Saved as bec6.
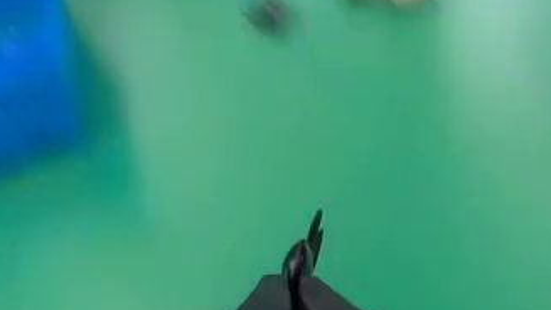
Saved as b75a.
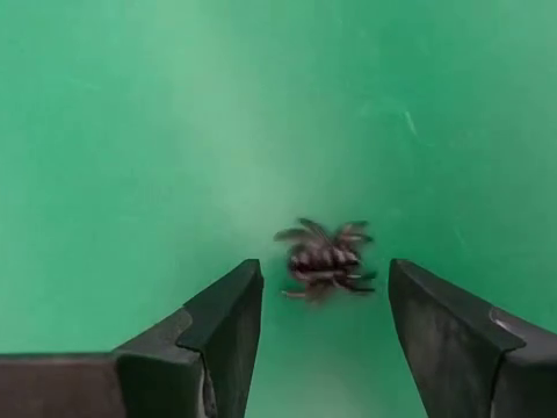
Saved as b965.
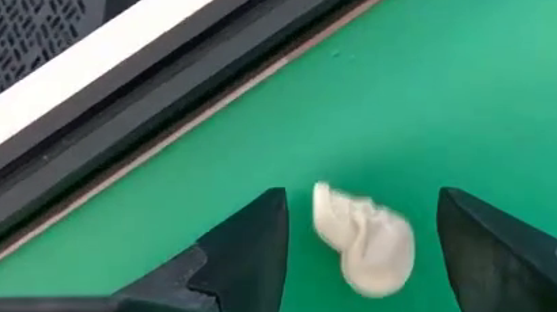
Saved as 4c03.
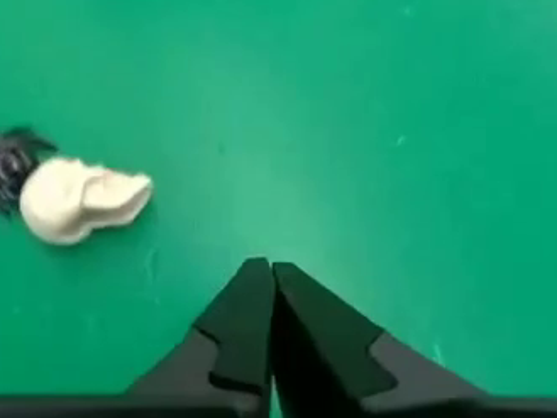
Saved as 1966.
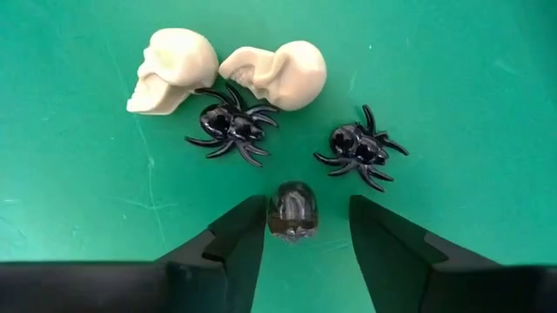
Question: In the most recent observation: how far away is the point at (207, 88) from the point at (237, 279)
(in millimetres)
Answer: 65mm

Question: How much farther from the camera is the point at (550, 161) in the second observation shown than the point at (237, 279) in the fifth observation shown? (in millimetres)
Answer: 36mm

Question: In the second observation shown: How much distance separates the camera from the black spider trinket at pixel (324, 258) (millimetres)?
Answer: 116mm

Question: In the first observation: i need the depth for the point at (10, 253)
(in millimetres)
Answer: 231mm

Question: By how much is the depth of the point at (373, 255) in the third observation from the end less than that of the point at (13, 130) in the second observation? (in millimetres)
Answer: 28mm

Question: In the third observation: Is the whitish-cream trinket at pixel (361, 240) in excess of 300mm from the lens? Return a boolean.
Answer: False

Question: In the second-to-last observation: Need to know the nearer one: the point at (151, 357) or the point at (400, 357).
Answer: The point at (400, 357)

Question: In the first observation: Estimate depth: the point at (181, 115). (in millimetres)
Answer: 276mm

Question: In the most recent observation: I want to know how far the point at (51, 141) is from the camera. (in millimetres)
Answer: 108mm

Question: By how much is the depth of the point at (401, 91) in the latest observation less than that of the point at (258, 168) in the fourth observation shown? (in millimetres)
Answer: 61mm

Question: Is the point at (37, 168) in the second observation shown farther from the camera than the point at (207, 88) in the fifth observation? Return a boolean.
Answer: True

